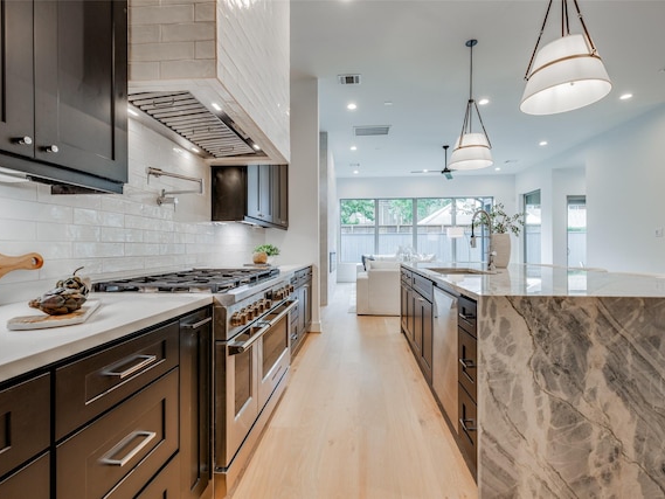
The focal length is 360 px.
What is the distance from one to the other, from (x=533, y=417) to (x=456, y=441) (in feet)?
2.10

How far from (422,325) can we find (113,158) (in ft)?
7.98

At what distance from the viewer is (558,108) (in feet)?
7.87

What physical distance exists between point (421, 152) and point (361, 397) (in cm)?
657

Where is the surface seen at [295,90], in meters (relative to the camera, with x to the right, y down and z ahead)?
(-0.49, -2.06, 4.62)

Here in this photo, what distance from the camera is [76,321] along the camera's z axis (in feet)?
3.08

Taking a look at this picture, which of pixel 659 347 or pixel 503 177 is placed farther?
pixel 503 177

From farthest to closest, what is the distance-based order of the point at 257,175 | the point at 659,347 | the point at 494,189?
the point at 494,189 > the point at 257,175 > the point at 659,347

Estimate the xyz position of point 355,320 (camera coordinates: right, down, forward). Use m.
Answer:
(0.35, 1.06, 5.30)

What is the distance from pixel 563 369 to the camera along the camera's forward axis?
58.4 inches

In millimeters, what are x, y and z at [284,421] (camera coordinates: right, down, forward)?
(-305, 1093, 2258)

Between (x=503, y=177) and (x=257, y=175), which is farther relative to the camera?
(x=503, y=177)

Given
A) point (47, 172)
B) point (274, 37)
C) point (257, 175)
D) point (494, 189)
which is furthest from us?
point (494, 189)

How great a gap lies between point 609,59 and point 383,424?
4.63m

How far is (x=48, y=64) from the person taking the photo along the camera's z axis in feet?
3.41

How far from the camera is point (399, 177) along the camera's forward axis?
10.6m

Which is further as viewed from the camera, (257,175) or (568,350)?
(257,175)

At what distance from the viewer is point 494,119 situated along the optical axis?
6033 millimetres

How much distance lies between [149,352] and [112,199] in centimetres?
107

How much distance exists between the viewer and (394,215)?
10.9 metres

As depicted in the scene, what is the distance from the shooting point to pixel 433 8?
3.16 metres

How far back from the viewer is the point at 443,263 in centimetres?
417

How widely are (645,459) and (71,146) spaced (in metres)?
2.41
